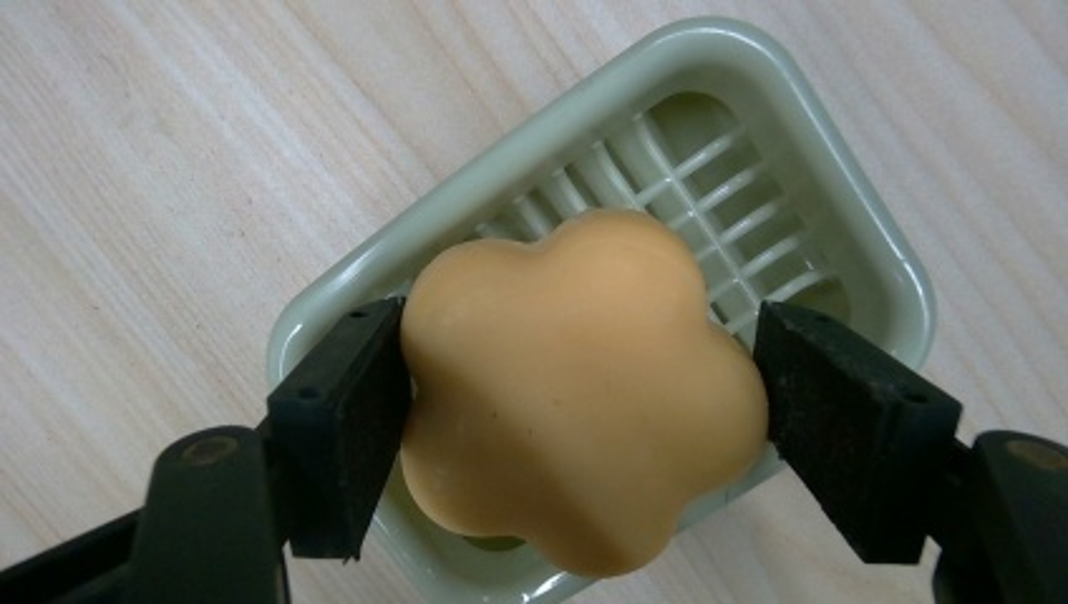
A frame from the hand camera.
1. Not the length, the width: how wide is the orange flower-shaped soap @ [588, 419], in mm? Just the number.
52
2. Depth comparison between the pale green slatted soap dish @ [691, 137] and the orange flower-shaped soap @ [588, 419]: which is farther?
pale green slatted soap dish
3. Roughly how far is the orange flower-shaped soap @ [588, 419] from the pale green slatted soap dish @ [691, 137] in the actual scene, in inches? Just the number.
2.9
